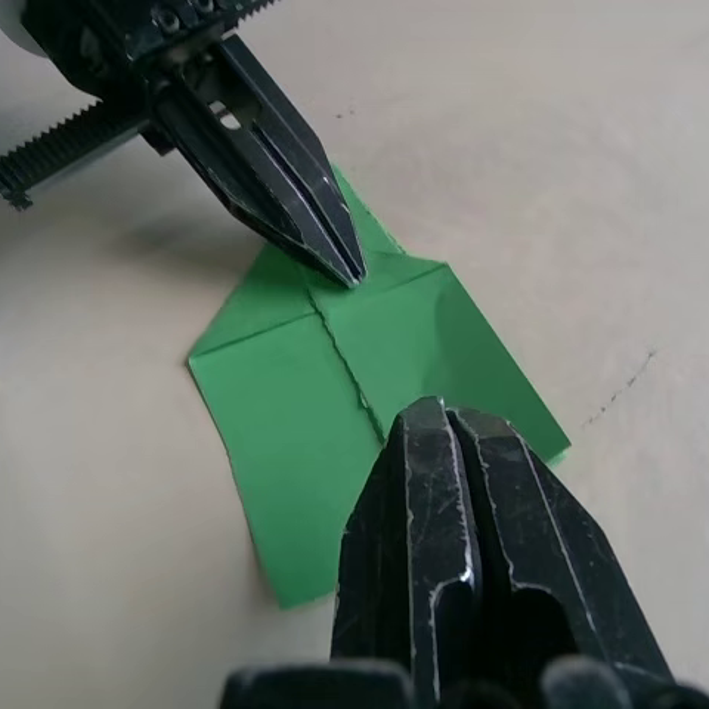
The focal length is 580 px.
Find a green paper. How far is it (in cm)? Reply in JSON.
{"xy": [306, 365], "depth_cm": 15.3}
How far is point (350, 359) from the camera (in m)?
0.15
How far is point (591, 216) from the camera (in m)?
0.18
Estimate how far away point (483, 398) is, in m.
0.14
